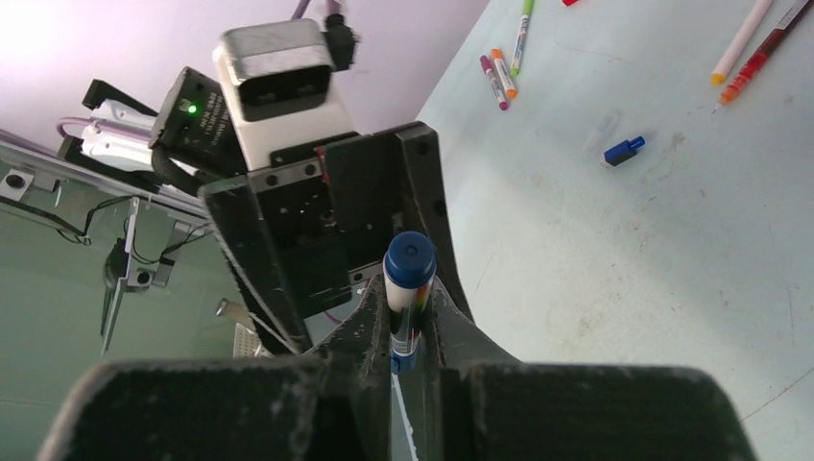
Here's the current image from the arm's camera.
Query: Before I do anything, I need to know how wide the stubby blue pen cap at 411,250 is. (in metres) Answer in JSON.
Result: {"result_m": 0.012}
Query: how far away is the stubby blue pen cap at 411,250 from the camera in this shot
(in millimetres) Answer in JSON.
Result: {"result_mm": 98}
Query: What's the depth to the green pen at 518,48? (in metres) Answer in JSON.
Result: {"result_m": 0.574}
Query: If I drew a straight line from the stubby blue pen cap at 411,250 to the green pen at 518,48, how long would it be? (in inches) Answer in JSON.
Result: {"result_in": 22.1}
